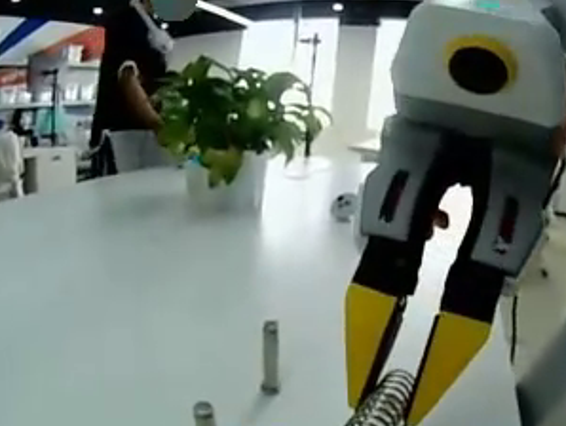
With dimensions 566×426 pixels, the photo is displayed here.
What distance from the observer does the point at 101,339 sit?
1.136ft

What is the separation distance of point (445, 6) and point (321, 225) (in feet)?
2.167

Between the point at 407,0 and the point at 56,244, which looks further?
the point at 407,0

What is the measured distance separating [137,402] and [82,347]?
10.4 centimetres

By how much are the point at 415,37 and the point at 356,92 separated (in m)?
4.925

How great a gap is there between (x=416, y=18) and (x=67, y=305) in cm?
44.4

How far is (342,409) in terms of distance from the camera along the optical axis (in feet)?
0.864

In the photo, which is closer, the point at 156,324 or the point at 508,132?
the point at 508,132

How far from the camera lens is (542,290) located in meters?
2.429

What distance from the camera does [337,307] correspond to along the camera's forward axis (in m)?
0.428

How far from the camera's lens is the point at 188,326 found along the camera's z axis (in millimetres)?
381

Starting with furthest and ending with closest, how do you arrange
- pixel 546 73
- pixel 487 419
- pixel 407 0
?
pixel 407 0 > pixel 487 419 > pixel 546 73

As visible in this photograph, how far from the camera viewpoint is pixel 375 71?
4.645 meters

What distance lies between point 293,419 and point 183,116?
2.280ft

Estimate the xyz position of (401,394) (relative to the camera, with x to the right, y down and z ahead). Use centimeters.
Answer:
(4.2, 6.8, 13.3)

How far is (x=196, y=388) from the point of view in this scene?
0.286 m

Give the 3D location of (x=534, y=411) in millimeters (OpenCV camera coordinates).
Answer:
(202, 165, 253)

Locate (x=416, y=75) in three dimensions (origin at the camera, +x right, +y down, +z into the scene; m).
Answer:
(0.050, -0.055, 0.145)

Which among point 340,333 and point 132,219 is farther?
point 132,219

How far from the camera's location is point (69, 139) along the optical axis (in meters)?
3.839

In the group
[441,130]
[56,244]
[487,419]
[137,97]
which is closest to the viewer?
[441,130]

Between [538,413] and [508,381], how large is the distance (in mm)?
41

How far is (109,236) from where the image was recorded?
2.176 ft
